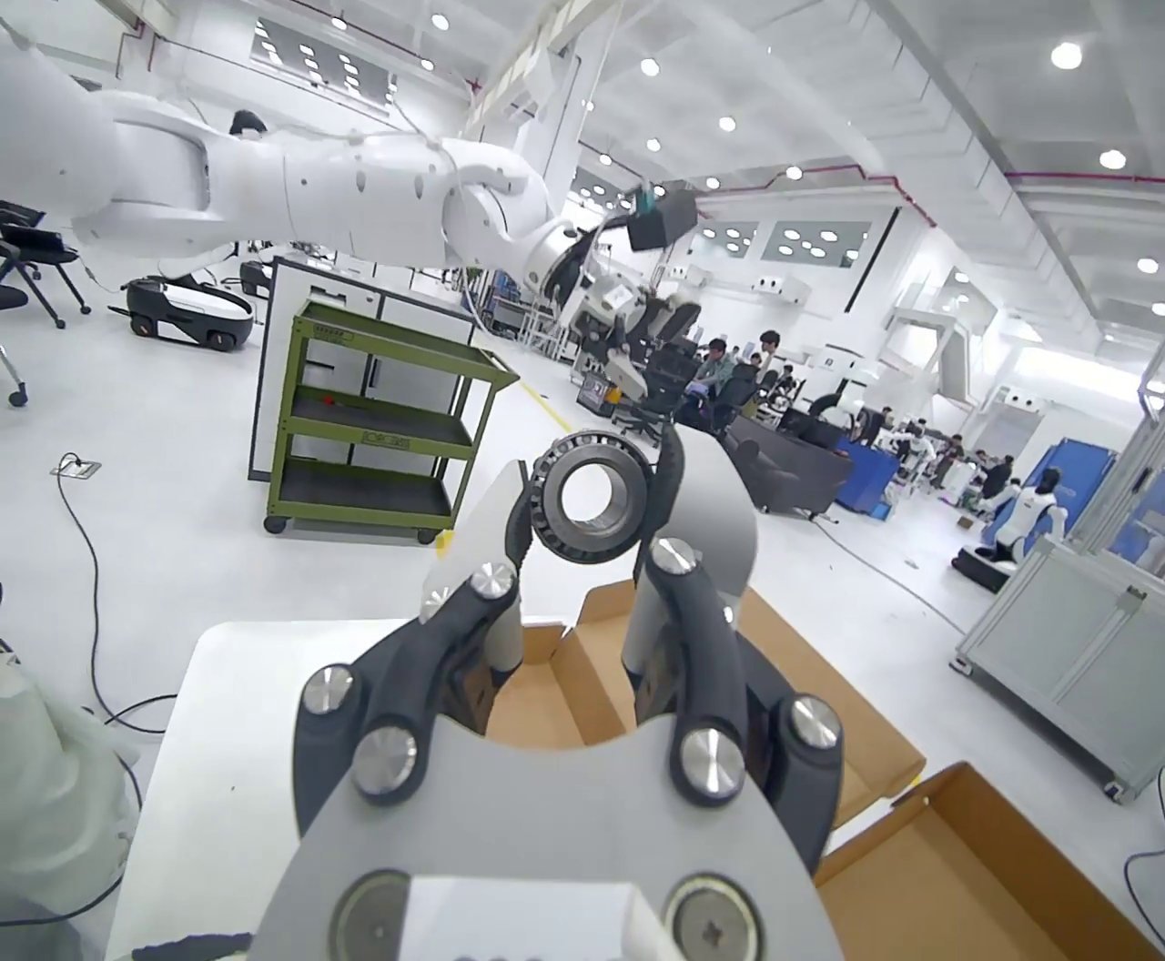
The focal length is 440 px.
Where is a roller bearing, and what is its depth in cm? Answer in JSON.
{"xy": [601, 541], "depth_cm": 13.0}
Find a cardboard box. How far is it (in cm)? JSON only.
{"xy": [952, 875], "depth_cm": 29.1}
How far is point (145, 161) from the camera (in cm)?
30.0
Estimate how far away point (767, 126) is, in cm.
431.1
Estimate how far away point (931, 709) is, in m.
1.64
